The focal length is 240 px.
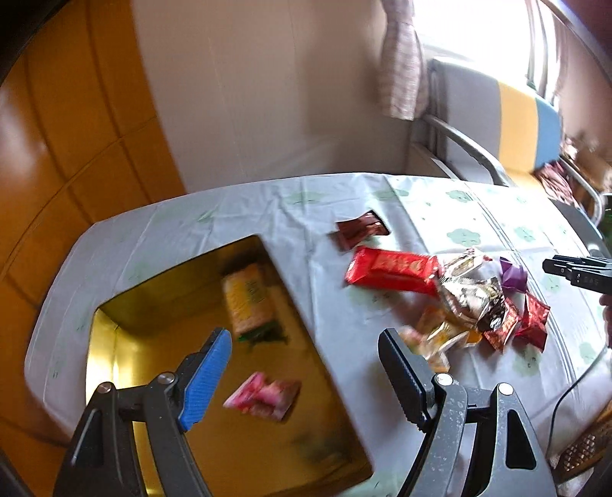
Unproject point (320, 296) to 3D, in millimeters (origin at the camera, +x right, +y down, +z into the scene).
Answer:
(20, 34, 269)

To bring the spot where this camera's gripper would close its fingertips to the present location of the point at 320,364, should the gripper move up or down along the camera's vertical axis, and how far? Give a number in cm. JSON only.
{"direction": "down", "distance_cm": 6.0}

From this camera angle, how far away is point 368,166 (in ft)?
4.232

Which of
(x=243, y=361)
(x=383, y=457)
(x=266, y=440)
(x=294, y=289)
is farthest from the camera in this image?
(x=294, y=289)

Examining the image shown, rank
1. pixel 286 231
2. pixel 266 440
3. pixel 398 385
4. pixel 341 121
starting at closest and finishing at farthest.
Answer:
pixel 398 385 → pixel 266 440 → pixel 286 231 → pixel 341 121

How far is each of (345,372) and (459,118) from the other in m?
1.179

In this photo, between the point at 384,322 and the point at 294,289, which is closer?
the point at 384,322

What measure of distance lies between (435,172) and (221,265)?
1062 mm

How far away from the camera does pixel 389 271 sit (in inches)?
10.02

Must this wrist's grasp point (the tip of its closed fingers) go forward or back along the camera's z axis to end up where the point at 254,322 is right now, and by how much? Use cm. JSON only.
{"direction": "forward", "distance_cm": 10.6}

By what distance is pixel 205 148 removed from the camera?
116.8 cm

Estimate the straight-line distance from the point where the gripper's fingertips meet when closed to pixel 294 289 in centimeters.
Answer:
14.9

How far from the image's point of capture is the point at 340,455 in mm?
157

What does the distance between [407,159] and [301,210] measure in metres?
1.167

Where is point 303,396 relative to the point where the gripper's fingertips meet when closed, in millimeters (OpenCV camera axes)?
(0, 87, 68)

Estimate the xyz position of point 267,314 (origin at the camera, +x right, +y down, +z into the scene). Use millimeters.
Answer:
(-38, 49, 241)

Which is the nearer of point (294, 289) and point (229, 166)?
point (294, 289)

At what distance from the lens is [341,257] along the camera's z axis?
302 mm

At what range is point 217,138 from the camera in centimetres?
112.7

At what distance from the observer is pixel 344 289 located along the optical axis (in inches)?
10.65

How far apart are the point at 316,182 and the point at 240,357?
341 mm

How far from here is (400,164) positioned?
1265 millimetres

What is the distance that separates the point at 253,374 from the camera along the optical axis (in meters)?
0.196

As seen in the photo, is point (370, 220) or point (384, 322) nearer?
point (384, 322)

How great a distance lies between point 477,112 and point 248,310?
1.274 m

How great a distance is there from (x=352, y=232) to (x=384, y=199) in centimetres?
12.6

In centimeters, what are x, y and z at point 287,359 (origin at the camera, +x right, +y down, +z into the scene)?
(-1.6, 9.3, 22.5)
